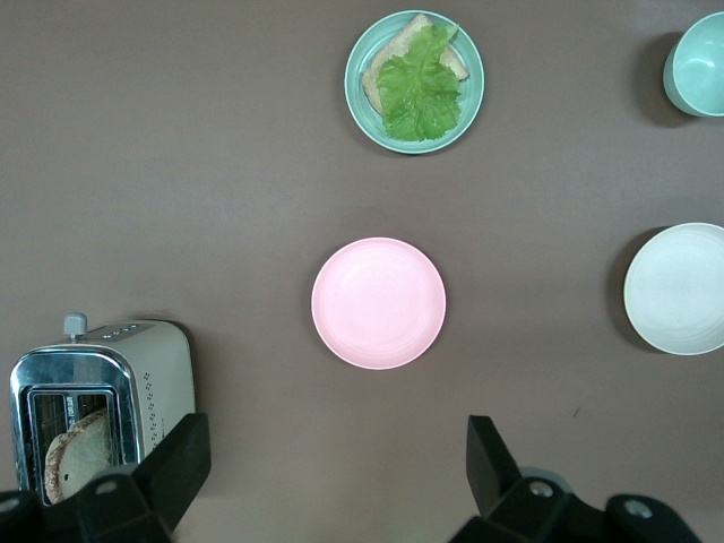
- breadth of the pink plate: 20.2 centimeters
- the pink plate camera distance: 67.7 centimeters
